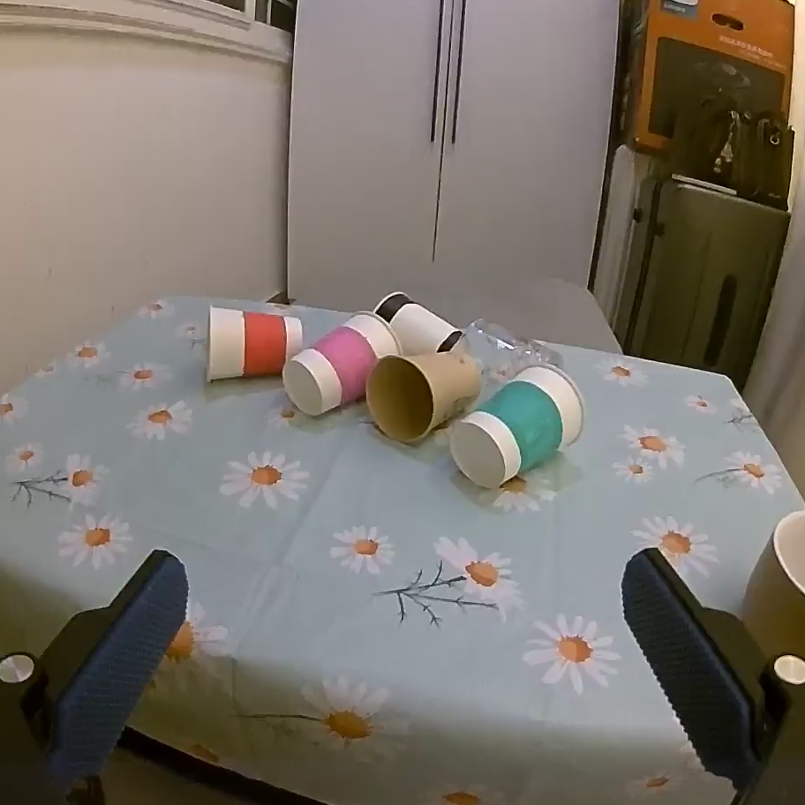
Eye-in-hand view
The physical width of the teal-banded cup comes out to 6 centimeters.
